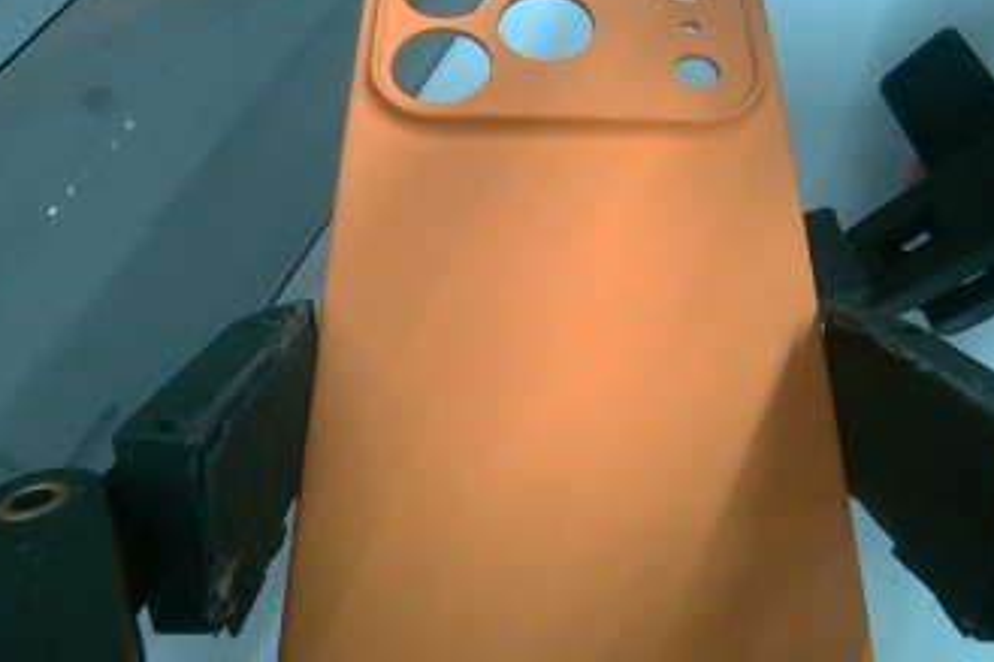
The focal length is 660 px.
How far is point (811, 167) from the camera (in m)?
0.200
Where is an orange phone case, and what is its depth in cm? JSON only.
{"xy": [575, 500], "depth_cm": 8.3}
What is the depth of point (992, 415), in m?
0.062
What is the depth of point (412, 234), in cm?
9.5
